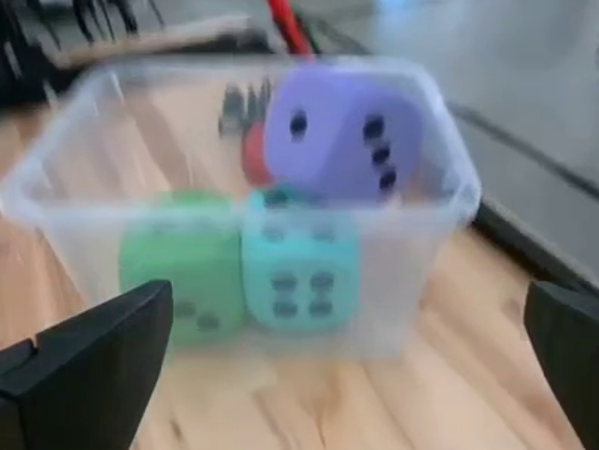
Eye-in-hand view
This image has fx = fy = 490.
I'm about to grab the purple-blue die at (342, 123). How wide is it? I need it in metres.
Approx. 0.107 m.
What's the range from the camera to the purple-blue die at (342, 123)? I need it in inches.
Approx. 11.3 in.
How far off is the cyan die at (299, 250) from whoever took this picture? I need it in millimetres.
Approx. 261 mm.
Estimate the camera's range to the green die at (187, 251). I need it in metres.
Approx. 0.264 m.
